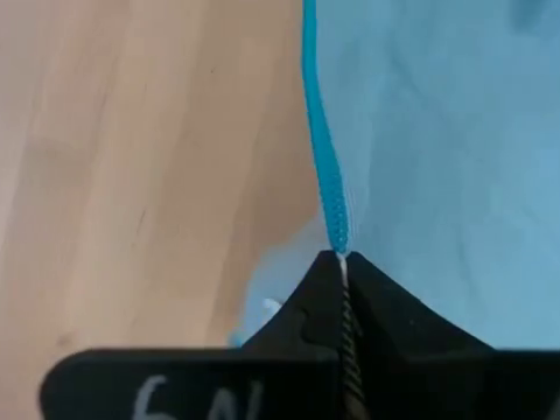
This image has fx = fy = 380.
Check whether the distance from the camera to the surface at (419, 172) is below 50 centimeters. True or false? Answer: true
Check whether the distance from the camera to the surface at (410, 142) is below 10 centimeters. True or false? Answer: false
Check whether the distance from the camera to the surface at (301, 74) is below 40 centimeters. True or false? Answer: true
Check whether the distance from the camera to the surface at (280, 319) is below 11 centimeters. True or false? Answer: true
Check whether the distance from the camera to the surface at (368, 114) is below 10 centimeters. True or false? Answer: false
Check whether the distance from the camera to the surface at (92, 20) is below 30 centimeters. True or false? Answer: true
